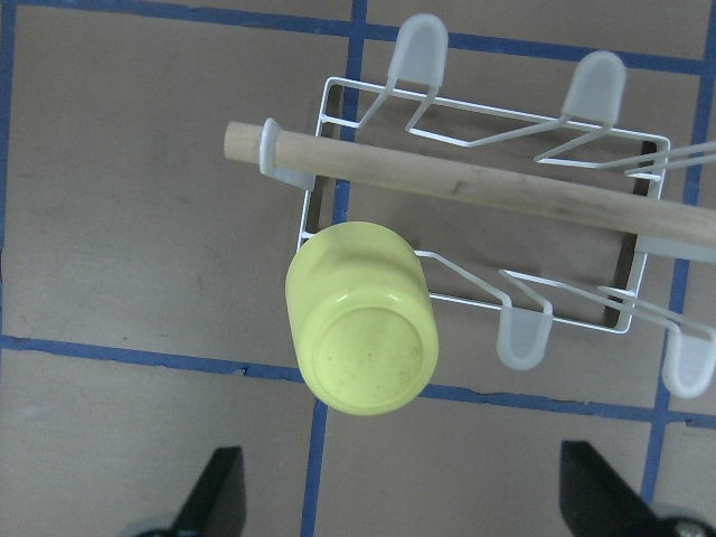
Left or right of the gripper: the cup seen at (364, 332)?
Left
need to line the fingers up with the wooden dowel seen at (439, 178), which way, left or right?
Right
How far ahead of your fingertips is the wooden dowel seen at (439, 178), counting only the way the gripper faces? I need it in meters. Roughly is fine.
Around 0.03 meters
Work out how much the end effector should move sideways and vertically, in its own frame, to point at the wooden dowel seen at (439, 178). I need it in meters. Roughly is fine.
Right by 0.02 meters / up by 0.09 meters
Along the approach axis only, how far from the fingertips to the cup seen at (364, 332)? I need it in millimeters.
Around 44 millimeters
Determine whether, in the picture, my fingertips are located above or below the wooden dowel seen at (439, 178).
Below
